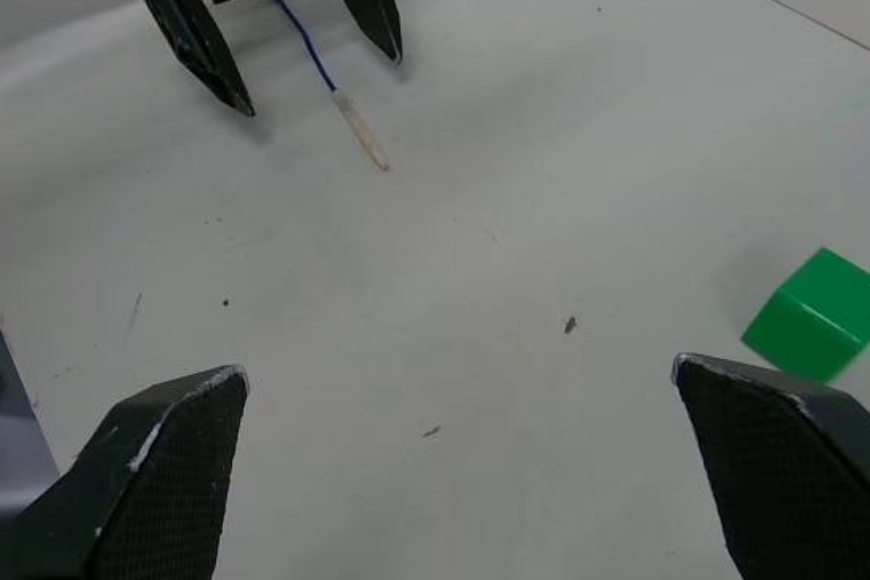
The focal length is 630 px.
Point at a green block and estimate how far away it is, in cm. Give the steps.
Location: (827, 311)
Endpoints: (786, 282), (859, 351)
Apparent size = sqrt((859 - 786)**2 + (351 - 282)**2) = 100 px
Physical size ~ 2.8 cm
Depth = focal length * physical size / apparent size = 630 * 2.8 / 100 = 17.6 cm
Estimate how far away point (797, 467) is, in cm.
7.1
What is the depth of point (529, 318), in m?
0.214
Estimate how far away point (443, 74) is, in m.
0.292
